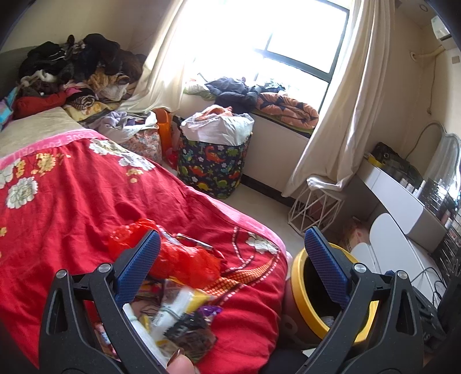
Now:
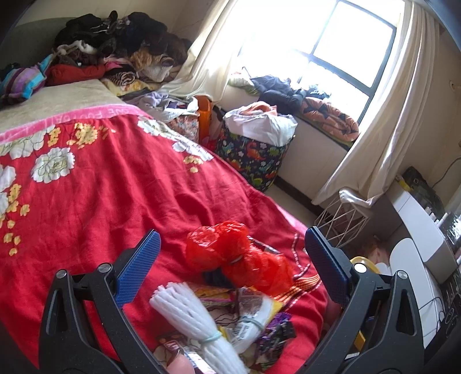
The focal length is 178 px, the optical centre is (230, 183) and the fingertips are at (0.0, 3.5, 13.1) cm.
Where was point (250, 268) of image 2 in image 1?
[160, 260]
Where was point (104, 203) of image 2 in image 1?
[57, 218]
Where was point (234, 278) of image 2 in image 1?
[151, 271]
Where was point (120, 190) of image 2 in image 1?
[69, 206]
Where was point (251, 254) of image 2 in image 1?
[161, 247]
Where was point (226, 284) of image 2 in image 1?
[148, 276]
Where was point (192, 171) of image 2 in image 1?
[131, 181]
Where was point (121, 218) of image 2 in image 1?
[69, 228]
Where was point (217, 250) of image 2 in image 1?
[130, 244]
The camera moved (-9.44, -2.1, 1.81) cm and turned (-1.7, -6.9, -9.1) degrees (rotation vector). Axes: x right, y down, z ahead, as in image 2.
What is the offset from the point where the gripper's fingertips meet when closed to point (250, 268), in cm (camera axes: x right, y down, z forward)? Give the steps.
In image 1: (160, 260)
Lens distortion: too large to triangulate
Estimated depth ≈ 17.6 cm
Right of the camera ≈ 2.2 cm
Down from the camera ≈ 9.3 cm
From the fingertips = (right, down, depth) − fingertips = (2.2, 9.3, 17.6) − (0.0, 3.5, 13.1) = (2.2, 5.8, 4.5) cm
Between the fingers? no
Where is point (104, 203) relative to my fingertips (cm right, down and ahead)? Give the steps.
In image 1: (57, 218)
Lens distortion: too large to triangulate
Estimated depth ≈ 20.4 cm
Right of the camera ≈ -17.8 cm
Down from the camera ≈ 2.9 cm
From the fingertips = (right, down, depth) − fingertips = (-17.8, 2.9, 20.4) − (0.0, 3.5, 13.1) = (-17.8, -0.6, 7.3) cm
Between the fingers? no
